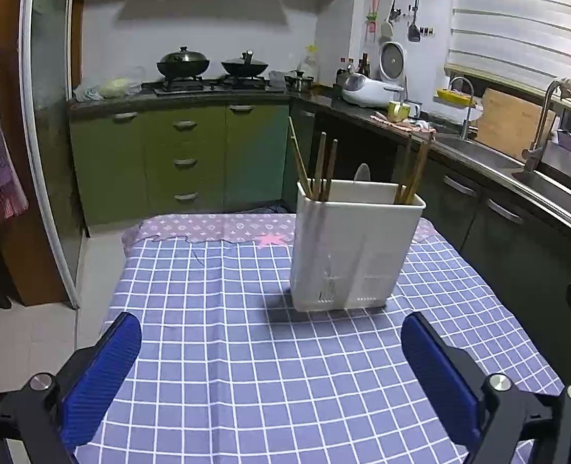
pixel (72, 399) z distance from camera	59 millimeters
the white utensil holder @ (355, 246) camera range	350 millimeters
depth of the blue checked tablecloth @ (273, 395)	290 millimeters
pixel (296, 344) or pixel (361, 448) nearer camera	Pixel (361, 448)
measured distance pixel (449, 135) to the white utensil holder @ (355, 246)	1177 millimeters
camera range to pixel (269, 378)	308 millimeters
